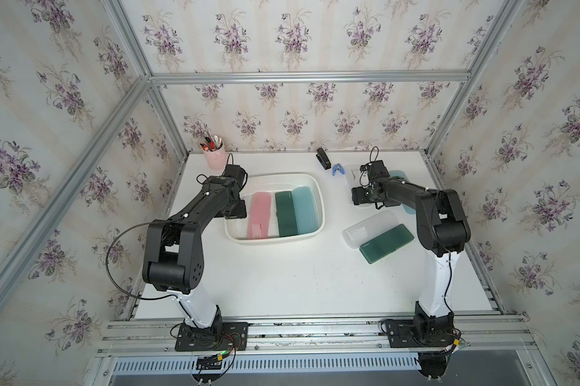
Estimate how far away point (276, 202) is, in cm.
101.6
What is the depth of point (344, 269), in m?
0.879
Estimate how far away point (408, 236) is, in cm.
93.2
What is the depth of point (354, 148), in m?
1.272
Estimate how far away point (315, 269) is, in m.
0.877
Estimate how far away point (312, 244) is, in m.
0.930
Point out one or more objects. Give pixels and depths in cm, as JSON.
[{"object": "black stapler", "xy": [321, 154], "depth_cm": 117.0}, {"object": "blue white small clip", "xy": [338, 166], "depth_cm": 115.6}, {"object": "pens in cup", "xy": [208, 144], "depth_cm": 108.3}, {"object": "clear pencil case front", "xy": [355, 235], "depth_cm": 94.2}]
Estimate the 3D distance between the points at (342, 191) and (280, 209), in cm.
28.6
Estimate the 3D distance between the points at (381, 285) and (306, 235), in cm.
28.9
